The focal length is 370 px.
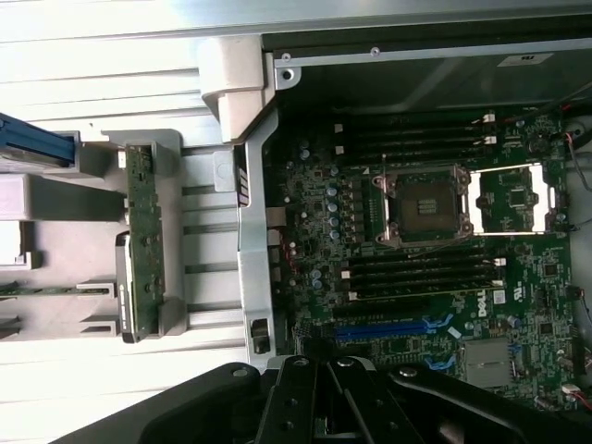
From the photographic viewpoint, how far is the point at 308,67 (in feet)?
0.67

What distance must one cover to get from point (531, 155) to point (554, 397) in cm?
24.4

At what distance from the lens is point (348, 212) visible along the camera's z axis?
13.84 inches

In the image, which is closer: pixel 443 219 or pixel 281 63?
pixel 281 63

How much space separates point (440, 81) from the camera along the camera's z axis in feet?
0.91

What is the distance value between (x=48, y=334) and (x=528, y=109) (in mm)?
527

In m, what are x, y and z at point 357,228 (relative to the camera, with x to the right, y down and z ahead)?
(0.060, 0.002, 0.348)

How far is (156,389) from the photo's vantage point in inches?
14.61

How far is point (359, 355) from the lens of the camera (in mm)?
354

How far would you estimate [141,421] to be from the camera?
7.7 cm

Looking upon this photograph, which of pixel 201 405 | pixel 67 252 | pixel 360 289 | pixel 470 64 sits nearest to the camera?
pixel 201 405

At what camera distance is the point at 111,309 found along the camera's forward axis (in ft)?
1.20

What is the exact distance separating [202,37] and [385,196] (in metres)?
0.24

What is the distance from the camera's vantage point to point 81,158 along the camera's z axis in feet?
1.07

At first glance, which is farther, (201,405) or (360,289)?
(360,289)

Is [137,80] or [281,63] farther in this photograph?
[137,80]

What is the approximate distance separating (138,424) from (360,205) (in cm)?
29.3

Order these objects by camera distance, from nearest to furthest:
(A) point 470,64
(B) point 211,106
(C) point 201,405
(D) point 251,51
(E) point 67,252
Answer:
(C) point 201,405, (D) point 251,51, (B) point 211,106, (A) point 470,64, (E) point 67,252

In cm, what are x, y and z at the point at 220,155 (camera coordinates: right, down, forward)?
(-4.4, -4.2, 21.7)

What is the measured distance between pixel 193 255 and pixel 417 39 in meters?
0.28

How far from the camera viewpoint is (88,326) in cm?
34.7

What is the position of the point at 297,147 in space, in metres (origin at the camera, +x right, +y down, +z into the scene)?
(0.002, -0.076, 0.350)

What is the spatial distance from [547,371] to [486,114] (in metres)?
0.26
